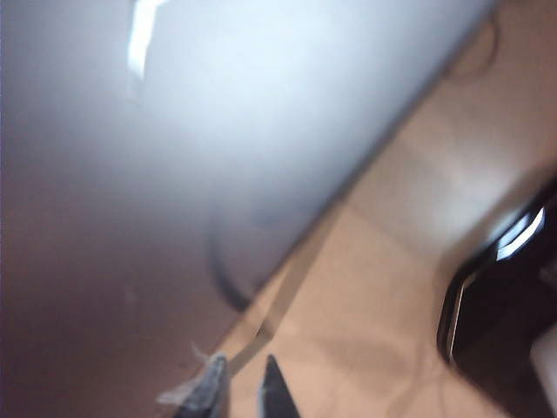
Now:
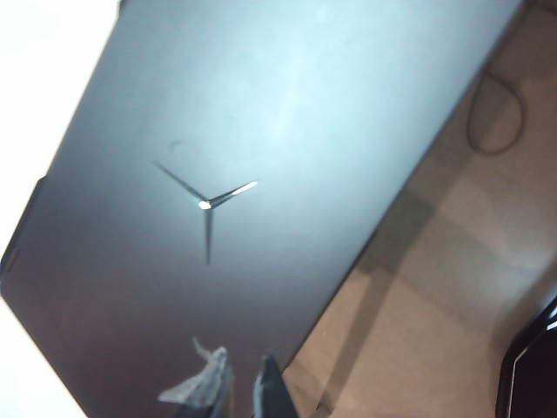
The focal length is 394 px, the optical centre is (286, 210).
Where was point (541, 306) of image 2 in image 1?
[488, 236]
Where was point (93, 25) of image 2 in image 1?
out of view
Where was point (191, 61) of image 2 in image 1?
out of view
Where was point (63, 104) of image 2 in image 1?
out of view
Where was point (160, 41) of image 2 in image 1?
out of view
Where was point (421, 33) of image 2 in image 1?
out of view
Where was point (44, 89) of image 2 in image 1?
out of view
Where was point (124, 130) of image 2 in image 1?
out of view
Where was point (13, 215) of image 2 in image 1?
out of view
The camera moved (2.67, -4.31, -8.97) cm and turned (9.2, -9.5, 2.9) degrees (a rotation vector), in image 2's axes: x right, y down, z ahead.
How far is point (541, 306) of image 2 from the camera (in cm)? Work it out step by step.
Match in image 1: (488, 236)
Lens distortion: small
Without the rotation = (488, 236) rotated by (-9.2, 9.5, -2.9) degrees = (588, 294)
Shift in x = 588 - 541 = 47 px
Pixels from centre = 588 - 286 = 302 px
Depth = (focal length · move right - pixels from centre · move ahead) / shift = (394 · 2.67 - 302 · (-8.97)) / 47 = (1051.98 - (-2708.94)) / 47 = 3760.92 / 47 = 80.0 cm
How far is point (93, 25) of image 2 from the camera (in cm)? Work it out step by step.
Match in image 1: out of view, so can't triangulate
Estimated depth ≈ 35.1 cm
